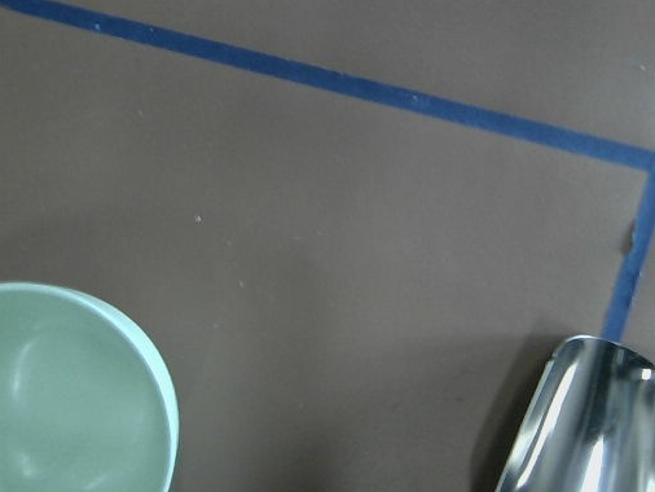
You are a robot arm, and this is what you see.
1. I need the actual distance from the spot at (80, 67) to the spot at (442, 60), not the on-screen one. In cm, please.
~18.2 cm
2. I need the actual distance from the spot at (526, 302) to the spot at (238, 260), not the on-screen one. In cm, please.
~14.6 cm
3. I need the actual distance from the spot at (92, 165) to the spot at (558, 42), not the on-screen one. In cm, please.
~24.0 cm
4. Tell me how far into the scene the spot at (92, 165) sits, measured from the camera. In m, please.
I'd say 0.306 m.
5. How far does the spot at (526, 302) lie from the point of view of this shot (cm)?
30.1 cm from the camera.
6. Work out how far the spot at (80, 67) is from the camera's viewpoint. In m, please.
Estimated at 0.301 m.
